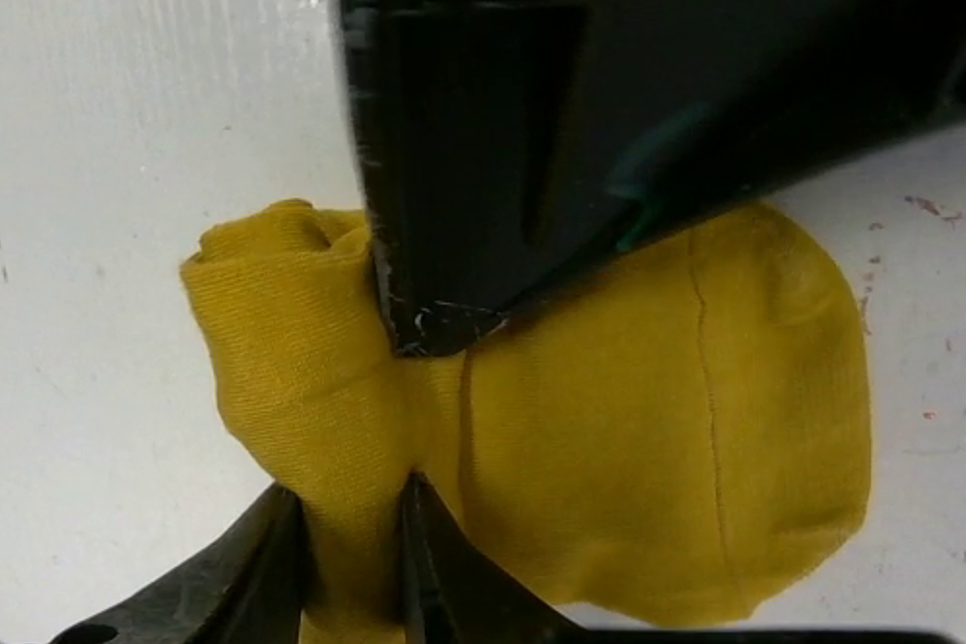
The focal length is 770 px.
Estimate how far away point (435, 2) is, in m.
0.068
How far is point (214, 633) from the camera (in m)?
0.077
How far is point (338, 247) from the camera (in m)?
0.126
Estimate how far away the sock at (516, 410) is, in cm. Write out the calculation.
Actual size ≈ 10.6 cm
Edge pixels: (245, 448), (866, 362)
Apparent size = √((866 − 245)² + (448 − 362)²) = 627 px
Depth = focal length × actual size ÷ apparent size = 770 × 10.6 ÷ 627 = 13.0 cm
